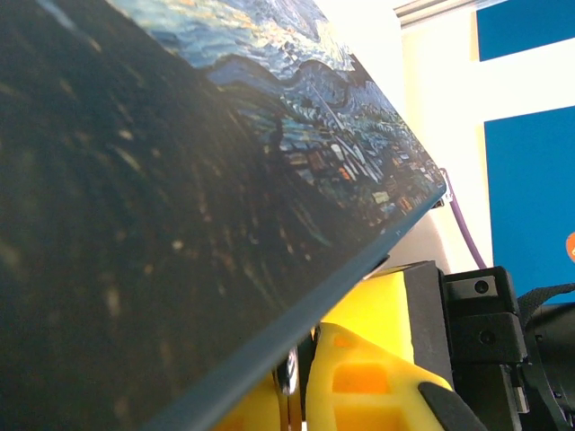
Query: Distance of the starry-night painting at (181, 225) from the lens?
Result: Close to 5.2 centimeters.
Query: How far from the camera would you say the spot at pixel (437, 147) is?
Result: Depth: 66.9 centimeters.
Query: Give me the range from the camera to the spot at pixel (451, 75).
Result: Roughly 66.5 centimeters.
